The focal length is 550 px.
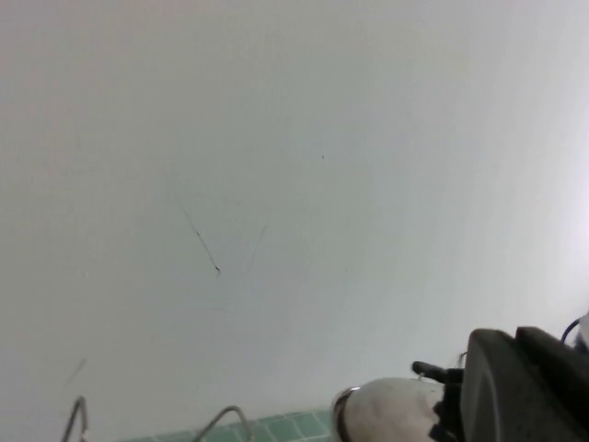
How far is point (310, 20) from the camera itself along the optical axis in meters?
0.485

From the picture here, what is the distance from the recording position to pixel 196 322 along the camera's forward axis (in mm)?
579

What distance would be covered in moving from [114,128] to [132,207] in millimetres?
72

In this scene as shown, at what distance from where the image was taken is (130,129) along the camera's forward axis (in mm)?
460

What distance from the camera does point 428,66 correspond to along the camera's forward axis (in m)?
0.568

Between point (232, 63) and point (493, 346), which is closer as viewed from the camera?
point (493, 346)

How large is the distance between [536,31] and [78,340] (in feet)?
1.895

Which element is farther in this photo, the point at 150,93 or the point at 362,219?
the point at 362,219

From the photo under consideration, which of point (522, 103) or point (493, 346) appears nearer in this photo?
point (493, 346)

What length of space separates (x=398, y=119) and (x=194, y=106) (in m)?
0.221

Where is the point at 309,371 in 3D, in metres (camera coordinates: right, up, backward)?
(0.023, -0.179, -0.696)

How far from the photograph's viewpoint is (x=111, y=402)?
56.8 cm

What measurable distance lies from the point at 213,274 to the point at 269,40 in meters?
0.233

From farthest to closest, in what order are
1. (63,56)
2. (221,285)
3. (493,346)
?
(221,285) > (63,56) > (493,346)

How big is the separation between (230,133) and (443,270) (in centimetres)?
37.4

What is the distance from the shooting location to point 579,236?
34.18 inches

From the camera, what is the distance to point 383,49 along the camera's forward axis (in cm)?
53.2

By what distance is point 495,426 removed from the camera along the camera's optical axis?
0.081 meters

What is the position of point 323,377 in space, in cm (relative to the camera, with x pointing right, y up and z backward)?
(4.2, -19.1, -71.5)

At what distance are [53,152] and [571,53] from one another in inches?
23.28

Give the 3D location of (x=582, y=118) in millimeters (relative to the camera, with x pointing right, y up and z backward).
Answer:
(384, 145, -739)

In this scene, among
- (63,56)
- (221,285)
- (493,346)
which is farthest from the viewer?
(221,285)

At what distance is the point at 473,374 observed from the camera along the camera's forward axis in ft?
0.351
